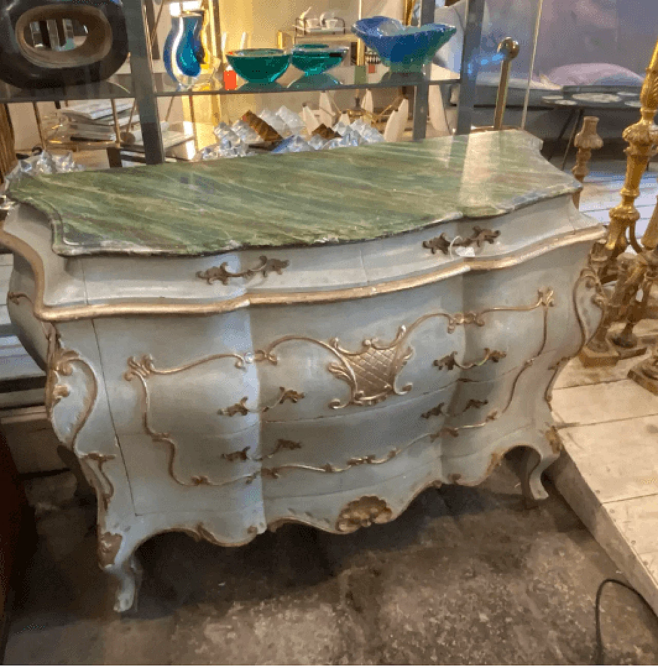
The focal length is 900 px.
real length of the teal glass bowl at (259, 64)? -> 0.18 m or so.
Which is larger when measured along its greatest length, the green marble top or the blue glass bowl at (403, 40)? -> my pick is the green marble top
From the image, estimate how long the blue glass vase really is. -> close to 0.23 m
